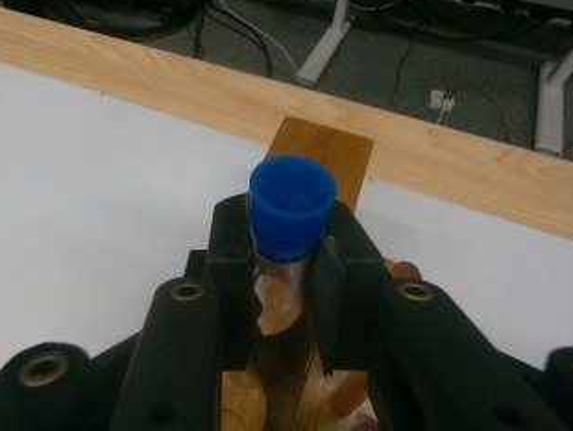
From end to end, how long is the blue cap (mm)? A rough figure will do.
22 mm

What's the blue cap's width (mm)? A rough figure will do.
16 mm

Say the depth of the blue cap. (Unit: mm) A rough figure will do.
83 mm

